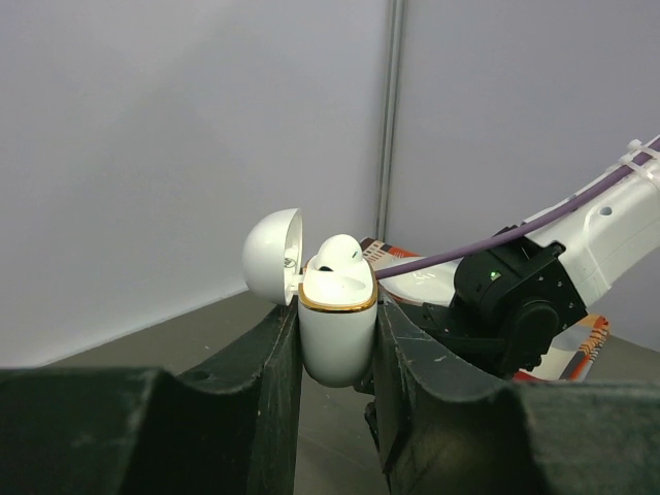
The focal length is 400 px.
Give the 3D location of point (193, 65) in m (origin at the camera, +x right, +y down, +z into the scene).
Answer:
(-0.230, -0.295, 0.646)

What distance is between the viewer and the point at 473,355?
0.939 ft

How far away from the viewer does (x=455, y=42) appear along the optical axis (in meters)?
0.851

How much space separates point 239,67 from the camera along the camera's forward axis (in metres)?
0.703

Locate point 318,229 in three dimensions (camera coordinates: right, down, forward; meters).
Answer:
(-0.041, -0.045, 0.962)

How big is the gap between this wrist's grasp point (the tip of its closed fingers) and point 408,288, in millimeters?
695

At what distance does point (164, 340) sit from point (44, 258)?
21.3cm

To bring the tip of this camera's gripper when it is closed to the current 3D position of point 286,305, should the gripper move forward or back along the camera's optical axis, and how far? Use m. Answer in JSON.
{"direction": "back", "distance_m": 0.024}

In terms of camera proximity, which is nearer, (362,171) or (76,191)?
(76,191)

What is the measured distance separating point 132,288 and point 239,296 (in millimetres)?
197

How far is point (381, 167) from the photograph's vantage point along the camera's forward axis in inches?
41.45

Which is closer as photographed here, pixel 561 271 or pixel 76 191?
pixel 561 271

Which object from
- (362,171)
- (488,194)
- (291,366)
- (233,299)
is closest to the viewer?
(291,366)

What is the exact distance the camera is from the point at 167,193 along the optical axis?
680 mm

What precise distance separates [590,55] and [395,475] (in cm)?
83.5

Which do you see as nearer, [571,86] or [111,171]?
[111,171]

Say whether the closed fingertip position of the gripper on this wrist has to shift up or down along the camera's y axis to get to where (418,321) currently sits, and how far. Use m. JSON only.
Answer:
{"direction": "down", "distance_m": 0.034}

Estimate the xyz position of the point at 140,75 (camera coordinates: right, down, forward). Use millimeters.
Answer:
(-291, -258, 597)

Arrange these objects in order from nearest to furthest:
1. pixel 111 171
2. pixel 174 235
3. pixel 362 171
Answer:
1. pixel 111 171
2. pixel 174 235
3. pixel 362 171

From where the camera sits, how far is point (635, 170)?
0.890ft

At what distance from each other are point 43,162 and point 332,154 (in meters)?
0.554

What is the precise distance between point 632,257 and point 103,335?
72.4 cm

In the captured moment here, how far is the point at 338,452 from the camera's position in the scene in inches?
18.62

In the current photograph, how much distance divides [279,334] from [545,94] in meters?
0.829

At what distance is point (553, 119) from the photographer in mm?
751

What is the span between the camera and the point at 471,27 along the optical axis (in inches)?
32.20

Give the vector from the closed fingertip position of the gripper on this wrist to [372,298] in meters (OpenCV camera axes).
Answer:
(0.009, -0.005, -0.038)
